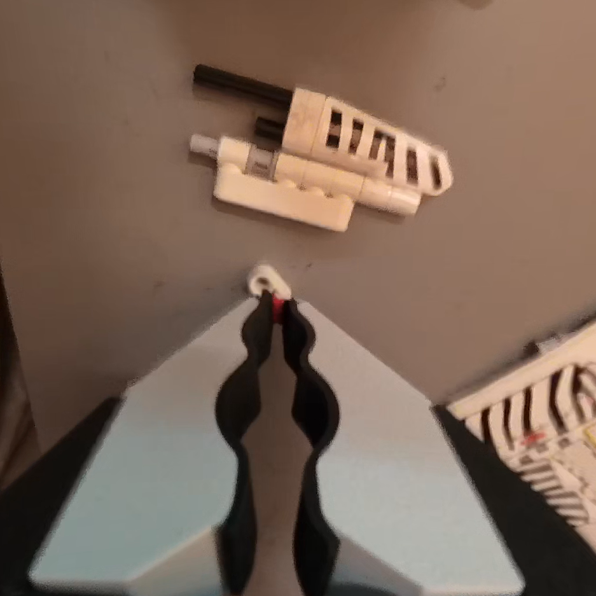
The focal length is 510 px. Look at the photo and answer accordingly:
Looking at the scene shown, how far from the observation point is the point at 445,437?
0.086m

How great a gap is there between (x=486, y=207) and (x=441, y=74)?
0.038 metres

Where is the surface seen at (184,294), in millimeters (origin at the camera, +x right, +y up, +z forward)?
(-37, 0, 166)

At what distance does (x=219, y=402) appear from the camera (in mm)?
92

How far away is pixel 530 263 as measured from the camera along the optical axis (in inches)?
6.14

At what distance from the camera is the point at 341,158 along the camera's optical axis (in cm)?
14.1

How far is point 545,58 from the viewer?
0.137 meters

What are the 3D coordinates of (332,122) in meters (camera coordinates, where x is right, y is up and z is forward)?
(0.009, 0.045, 0.140)

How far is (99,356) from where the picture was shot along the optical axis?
17.6 cm

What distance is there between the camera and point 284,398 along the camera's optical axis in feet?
0.588

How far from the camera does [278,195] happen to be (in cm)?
14.6

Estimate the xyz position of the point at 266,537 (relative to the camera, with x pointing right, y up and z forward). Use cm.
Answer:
(-1.3, -10.1, 20.6)

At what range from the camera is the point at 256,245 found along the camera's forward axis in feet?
0.520
